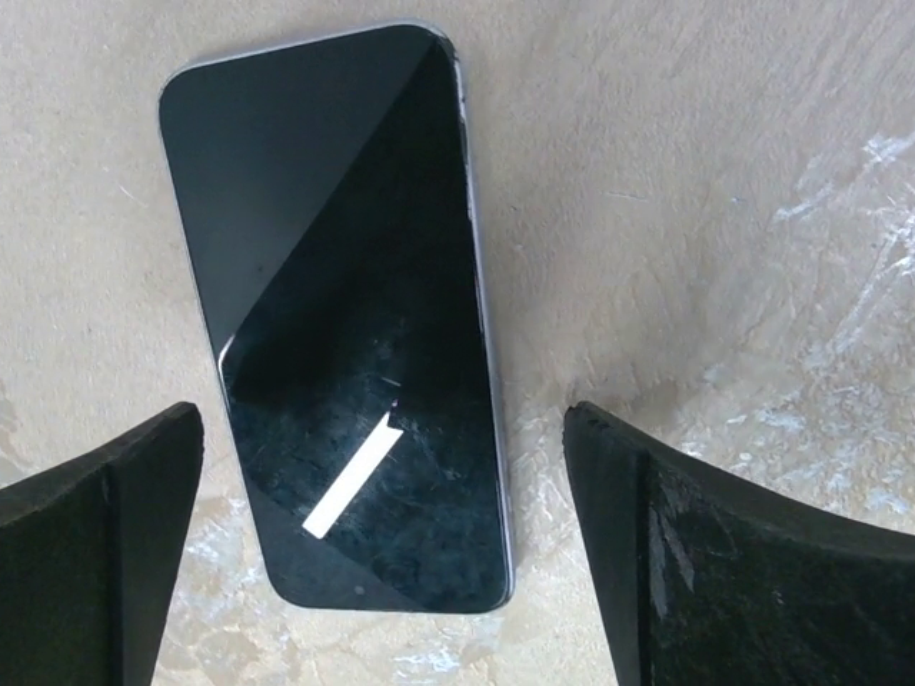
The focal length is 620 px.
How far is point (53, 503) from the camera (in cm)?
8.6
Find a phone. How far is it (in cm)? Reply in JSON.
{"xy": [313, 132], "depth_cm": 13.5}
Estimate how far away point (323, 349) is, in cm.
15.2
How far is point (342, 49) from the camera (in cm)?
12.8
